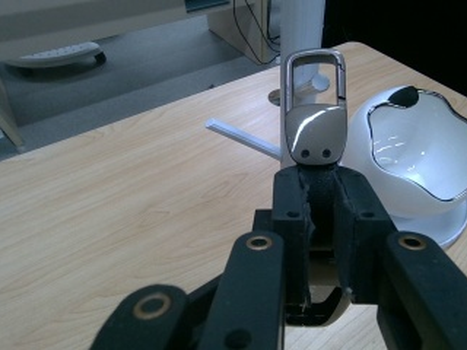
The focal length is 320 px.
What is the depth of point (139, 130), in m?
0.425
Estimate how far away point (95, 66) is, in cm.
165.4
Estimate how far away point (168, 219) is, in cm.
33.0
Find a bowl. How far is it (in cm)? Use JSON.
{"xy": [415, 142], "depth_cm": 35.7}
